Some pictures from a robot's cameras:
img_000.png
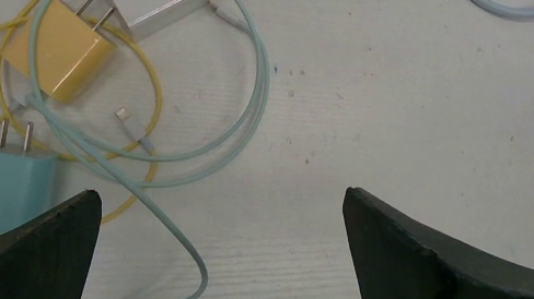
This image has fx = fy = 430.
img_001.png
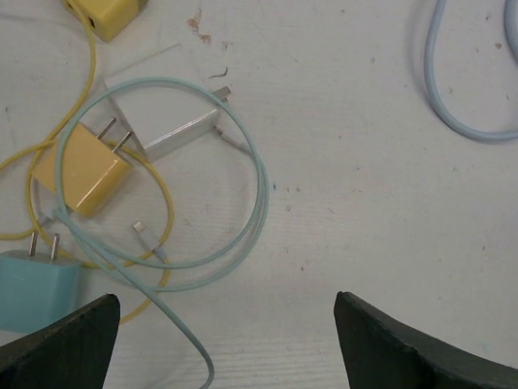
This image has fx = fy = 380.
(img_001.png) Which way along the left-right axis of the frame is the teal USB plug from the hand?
left
